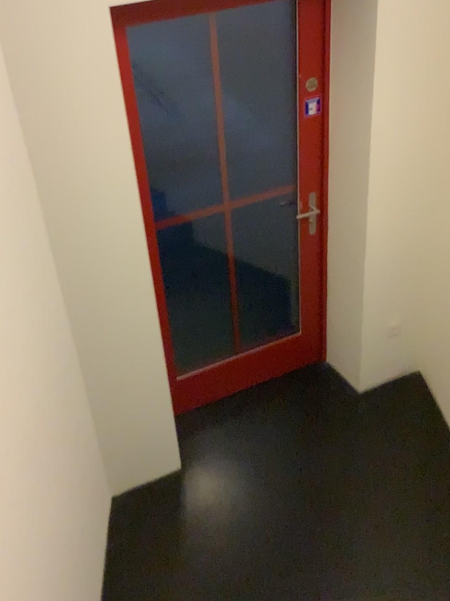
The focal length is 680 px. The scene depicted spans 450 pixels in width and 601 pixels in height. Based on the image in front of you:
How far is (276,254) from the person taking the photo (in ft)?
14.4

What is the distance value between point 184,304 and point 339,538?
196cm

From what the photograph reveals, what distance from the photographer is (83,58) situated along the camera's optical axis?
2122mm

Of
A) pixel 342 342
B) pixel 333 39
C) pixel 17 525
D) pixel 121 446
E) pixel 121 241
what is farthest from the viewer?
pixel 342 342

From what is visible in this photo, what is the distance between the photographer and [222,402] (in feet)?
11.9

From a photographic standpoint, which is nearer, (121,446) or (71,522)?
(71,522)

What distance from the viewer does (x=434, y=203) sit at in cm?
314

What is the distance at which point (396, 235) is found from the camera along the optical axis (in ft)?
10.4

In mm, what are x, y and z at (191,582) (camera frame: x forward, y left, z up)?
(2782, 135, -1128)

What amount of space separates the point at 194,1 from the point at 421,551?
231cm

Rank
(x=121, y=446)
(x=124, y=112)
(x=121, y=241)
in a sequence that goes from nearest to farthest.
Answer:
(x=124, y=112), (x=121, y=241), (x=121, y=446)

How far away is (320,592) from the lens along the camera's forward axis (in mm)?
2690

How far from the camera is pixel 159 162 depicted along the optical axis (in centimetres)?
420

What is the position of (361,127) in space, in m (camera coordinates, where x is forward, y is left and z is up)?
(2.88, -0.59, 0.74)

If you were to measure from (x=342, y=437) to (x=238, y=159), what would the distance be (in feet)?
5.64

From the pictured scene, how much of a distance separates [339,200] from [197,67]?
1495mm

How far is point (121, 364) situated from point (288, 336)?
3.99 ft

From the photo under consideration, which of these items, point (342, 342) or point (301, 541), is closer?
point (301, 541)

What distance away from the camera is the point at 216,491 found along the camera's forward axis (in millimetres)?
3168

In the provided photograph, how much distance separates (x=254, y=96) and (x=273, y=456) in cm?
203

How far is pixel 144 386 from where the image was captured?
2920 millimetres

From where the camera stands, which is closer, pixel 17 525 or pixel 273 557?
pixel 17 525

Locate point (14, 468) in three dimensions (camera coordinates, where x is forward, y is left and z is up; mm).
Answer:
(1797, 549, -438)
